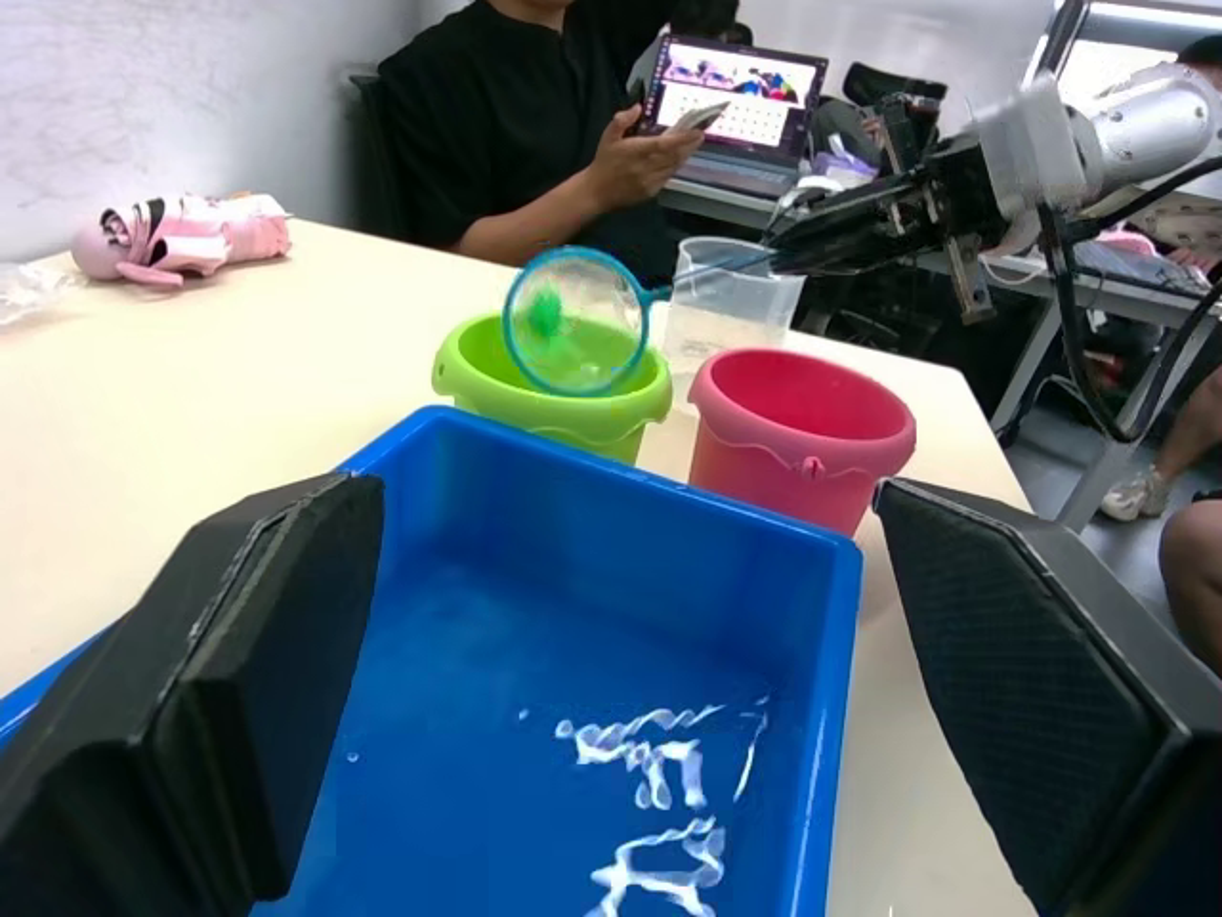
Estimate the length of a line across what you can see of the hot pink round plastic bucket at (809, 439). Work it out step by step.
Physical size ~ 10.5 cm
Edge pixels: (692, 401), (900, 469)
Size in the image = sqrt((900 - 692)**2 + (469 - 401)**2) = 219 px
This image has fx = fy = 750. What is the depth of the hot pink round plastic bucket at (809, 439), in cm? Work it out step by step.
Distance from the camera = focal length * physical size / size in the image = 750 * 10.5 / 219 = 36.0 cm
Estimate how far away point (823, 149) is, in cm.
151.8
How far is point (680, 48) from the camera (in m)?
1.477
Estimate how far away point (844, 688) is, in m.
0.227
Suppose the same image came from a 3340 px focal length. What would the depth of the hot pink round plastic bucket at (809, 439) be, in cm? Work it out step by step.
Distance from the camera = focal length * physical size / size in the image = 3340 * 10.5 / 219 = 160.1 cm
